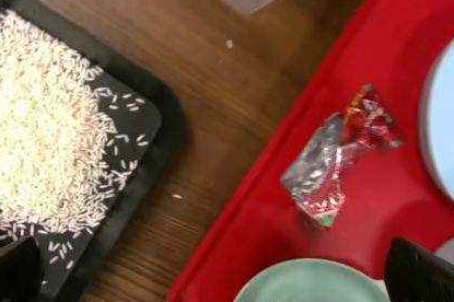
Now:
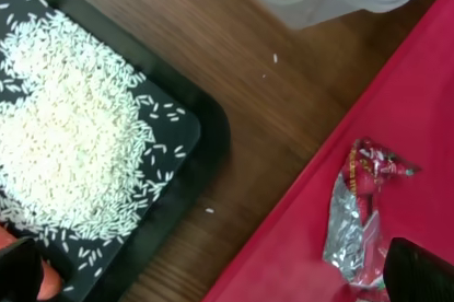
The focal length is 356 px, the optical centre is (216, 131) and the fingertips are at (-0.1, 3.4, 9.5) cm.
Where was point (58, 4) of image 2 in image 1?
[9, 4]
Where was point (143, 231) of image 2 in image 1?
[112, 220]
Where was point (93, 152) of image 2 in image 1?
[55, 146]
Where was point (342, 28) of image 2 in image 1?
[293, 10]
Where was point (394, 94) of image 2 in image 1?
[348, 70]
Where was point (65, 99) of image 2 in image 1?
[22, 95]
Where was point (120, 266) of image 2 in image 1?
[91, 256]
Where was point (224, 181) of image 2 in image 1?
[188, 165]
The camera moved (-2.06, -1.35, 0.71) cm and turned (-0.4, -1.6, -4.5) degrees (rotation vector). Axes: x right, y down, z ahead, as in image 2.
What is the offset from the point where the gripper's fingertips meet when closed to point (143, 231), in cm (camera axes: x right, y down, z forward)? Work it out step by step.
Same point in image 1: (112, 220)
Lens distortion: small
Without the rotation = (112, 220) rotated by (0.4, 1.6, 4.5) degrees = (116, 209)
Disparity in x = 116 - 143 = -27 px
Pixels from centre = 116 - 216 = -100 px
Depth = (focal length × move right - pixels from centre × move ahead) / disparity = (356 × (-2.06) - (-100) × 0.71) / (-27) = (-733.36 - (-71)) / (-27) = -662.36 / (-27) = 24.5 cm
Right of the camera = (x - centre x) × depth / focal length = (143 - 216) × 24.5 / 356 = -5.0 cm
Down from the camera = (y - centre y) × depth / focal length = (231 - 131) × 24.5 / 356 = 6.9 cm
Offset = (right, down, depth) - fingertips = (-5.0, 6.9, 24.5) - (-0.1, 3.4, 9.5) = (-4.9, 3.5, 15.0) cm
If I closed now, would that point be between the fingertips? no
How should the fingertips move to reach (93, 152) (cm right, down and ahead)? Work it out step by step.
Same point in image 1: (55, 146)
Lens distortion: small
Without the rotation = (55, 146) rotated by (0.4, 1.6, 4.5) degrees = (66, 131)
Disparity in x = 66 - 93 = -27 px
Pixels from centre = 66 - 216 = -150 px
Depth = (focal length × move right - pixels from centre × move ahead) / disparity = (356 × (-2.06) - (-150) × 0.71) / (-27) = (-733.36 - (-106.5)) / (-27) = -626.86 / (-27) = 23.2 cm
Right of the camera = (x - centre x) × depth / focal length = (93 - 216) × 23.2 / 356 = -8.0 cm
Down from the camera = (y - centre y) × depth / focal length = (152 - 131) × 23.2 / 356 = 1.4 cm
Offset = (right, down, depth) - fingertips = (-8.0, 1.4, 23.2) - (-0.1, 3.4, 9.5) = (-7.9, -2.0, 13.7) cm
If I closed now, would that point be between the fingertips? no
